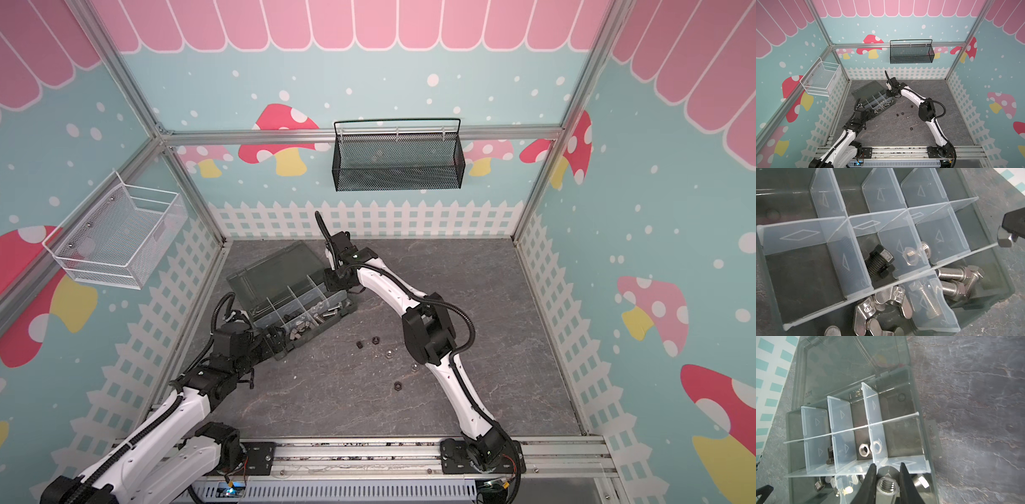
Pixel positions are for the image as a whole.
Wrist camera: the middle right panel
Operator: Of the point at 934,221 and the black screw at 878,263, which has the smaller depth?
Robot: The black screw at 878,263
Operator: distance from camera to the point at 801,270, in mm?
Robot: 172 mm
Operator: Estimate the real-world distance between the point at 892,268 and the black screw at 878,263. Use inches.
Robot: 0.8 in
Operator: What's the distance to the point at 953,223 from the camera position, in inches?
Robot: 10.2 in
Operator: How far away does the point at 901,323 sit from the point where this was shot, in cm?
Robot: 22.3 cm
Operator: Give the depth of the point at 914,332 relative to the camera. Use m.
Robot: 0.229 m
